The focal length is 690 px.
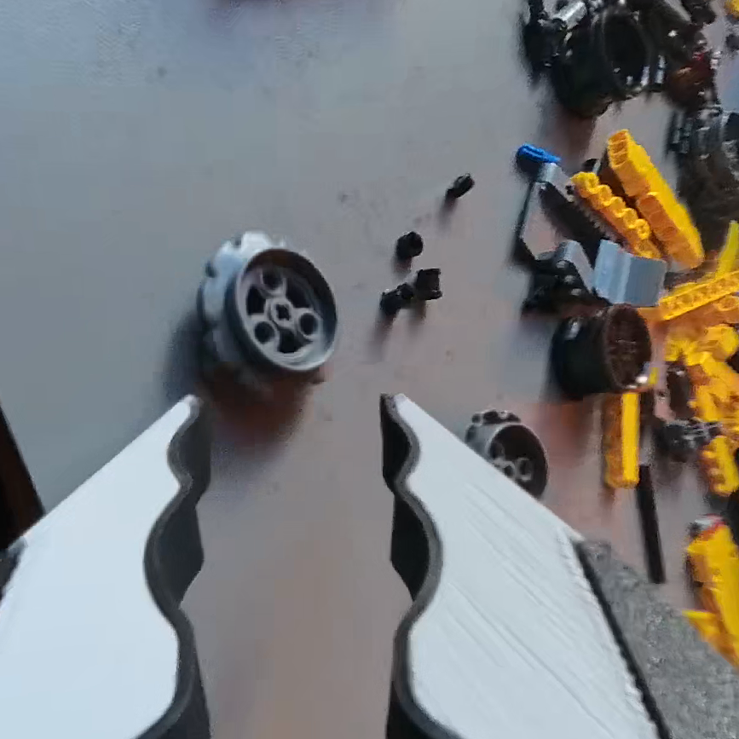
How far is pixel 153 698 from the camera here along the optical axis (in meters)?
0.066

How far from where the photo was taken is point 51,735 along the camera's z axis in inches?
2.39

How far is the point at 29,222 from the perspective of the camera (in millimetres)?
146

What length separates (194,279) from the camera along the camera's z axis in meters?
0.168

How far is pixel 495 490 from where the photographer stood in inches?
4.22

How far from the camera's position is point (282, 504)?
0.172m
